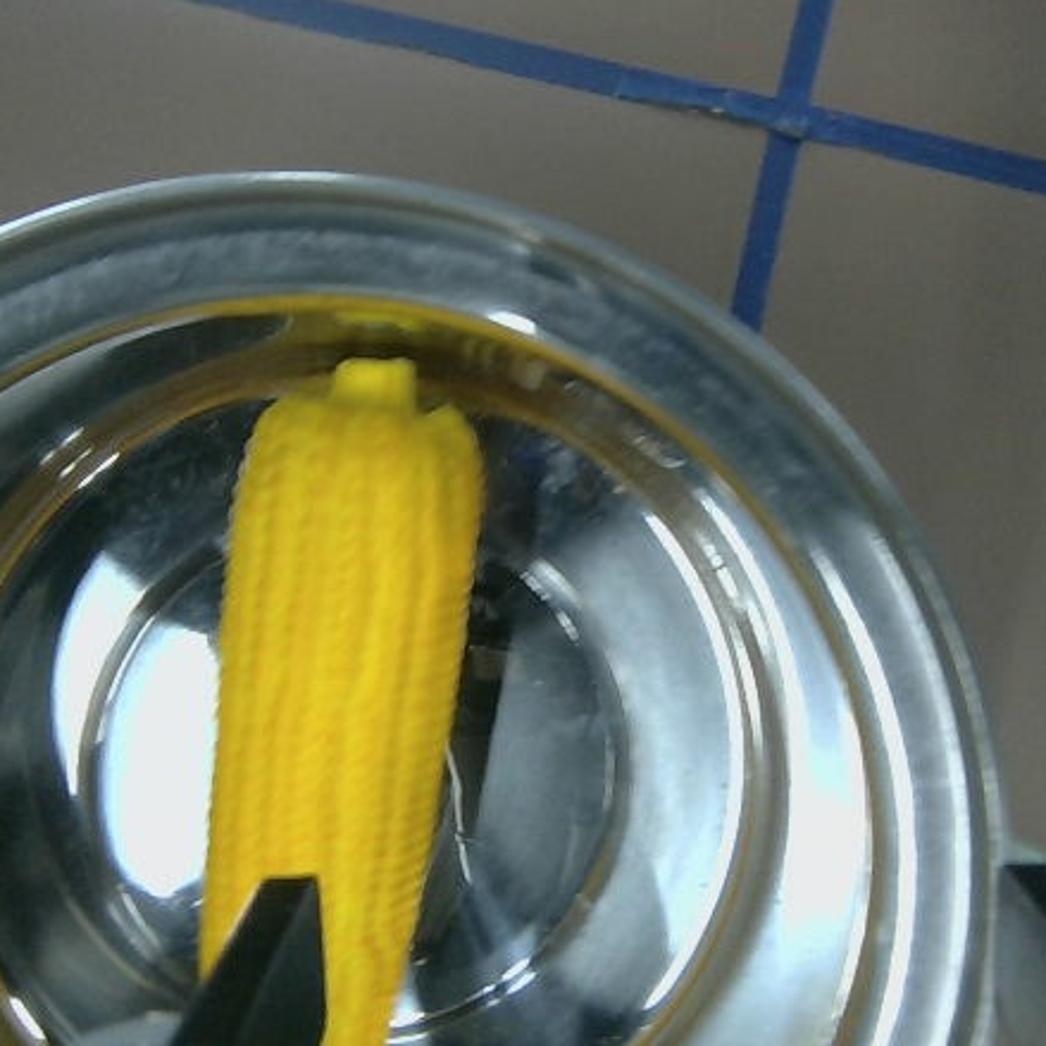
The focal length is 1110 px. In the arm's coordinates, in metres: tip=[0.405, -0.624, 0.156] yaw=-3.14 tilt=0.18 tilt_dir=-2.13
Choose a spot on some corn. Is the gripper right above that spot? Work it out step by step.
Corn: pixel (356, 515)
Where the gripper would land: (574, 743)
Offset right in the image ≈ -0.049 m
Offset up in the image ≈ 0.057 m
Image right, in the arm's axes = (cos(yaw), sin(yaw)) = (cos(-3.14), sin(-3.14)) = (-1.000, -0.002)
Image up, in the arm's axes = (-sin(yaw), cos(yaw)) = (0.002, -1.000)
Move = offset right × image right + offset up × image up = -0.049 × (-1.000, -0.002) + 0.057 × (0.002, -1.000) = (0.049, -0.057) m
Target = tip + move = (0.405, -0.624) + (0.049, -0.057) = (0.454, -0.681) m
Distance to move = √(0.049² + (-0.057)²) = 0.075 m
Lined up (within 0.02 m)? 0.075 ≥ 0.02, so no
